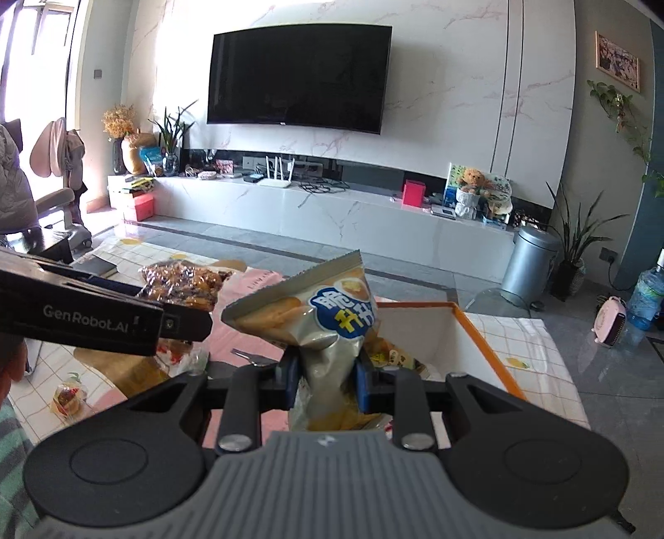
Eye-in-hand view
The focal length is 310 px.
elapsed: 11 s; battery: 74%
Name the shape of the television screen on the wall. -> Rectangular
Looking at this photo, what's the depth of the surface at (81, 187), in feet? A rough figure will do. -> 5
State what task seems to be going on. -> Packing snacks into a box
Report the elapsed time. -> The elapsed time is 11 s.
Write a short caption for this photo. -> Gripper at work in a living room
